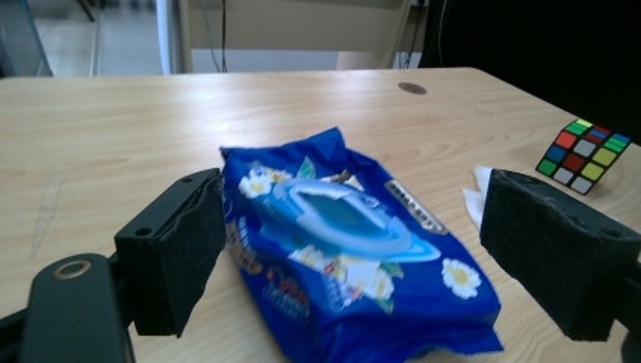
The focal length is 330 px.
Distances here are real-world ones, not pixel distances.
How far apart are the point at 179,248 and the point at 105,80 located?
42.2 centimetres

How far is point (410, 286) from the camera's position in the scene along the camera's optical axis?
16.8 cm

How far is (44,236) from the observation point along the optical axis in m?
0.213

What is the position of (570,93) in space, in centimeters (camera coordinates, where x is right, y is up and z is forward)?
(80.1, 28.3, 104.0)

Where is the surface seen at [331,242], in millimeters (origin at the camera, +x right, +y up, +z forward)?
(6, -33, 176)

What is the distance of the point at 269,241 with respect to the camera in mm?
186

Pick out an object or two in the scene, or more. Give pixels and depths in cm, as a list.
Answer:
- pack (356, 250): 17.5 cm

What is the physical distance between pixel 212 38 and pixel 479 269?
1.576 meters

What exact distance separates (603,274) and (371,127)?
1.161ft

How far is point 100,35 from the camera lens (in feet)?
7.800

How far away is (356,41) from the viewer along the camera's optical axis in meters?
1.842

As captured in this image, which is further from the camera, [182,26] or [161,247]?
[182,26]

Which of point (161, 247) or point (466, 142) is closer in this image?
point (161, 247)

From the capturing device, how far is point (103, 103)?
0.355 m

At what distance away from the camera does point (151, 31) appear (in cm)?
261.1

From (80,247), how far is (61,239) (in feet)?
0.049

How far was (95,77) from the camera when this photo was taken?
0.398 meters

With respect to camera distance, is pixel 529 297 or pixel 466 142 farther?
pixel 466 142
